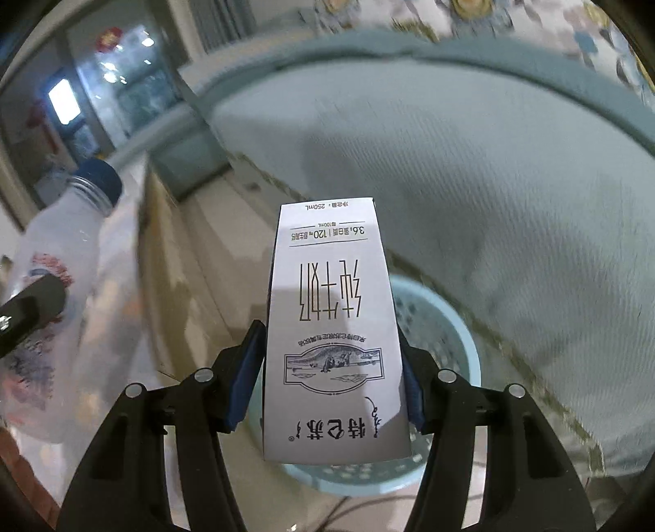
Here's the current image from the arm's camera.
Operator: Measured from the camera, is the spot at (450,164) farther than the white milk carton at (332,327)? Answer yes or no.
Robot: Yes
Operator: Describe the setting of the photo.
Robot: It is an indoor room with a tiled floor, beside a large grey-blue fabric-covered piece of furniture.
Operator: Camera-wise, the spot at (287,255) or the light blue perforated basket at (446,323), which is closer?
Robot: The spot at (287,255)
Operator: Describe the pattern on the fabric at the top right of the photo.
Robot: Floral print
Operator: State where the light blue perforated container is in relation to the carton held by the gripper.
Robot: It is below the carton, on the floor.
